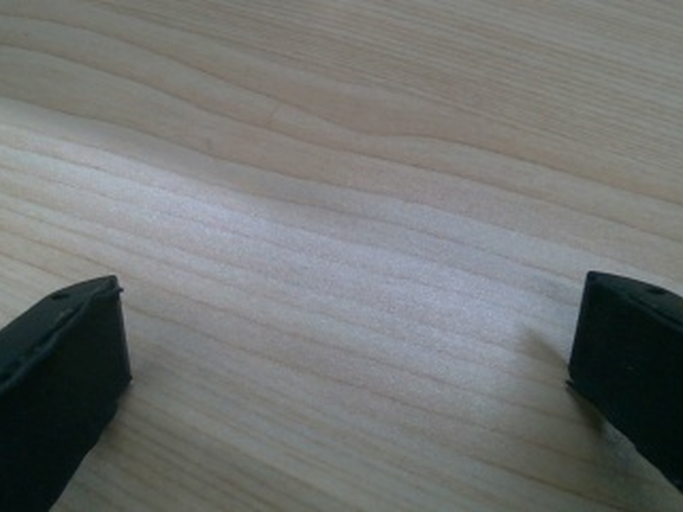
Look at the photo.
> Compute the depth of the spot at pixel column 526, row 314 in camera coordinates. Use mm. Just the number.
106
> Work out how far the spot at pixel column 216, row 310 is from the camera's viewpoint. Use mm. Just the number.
102
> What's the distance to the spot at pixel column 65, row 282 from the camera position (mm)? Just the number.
102
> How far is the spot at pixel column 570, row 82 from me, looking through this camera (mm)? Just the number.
141
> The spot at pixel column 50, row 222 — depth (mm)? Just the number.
109
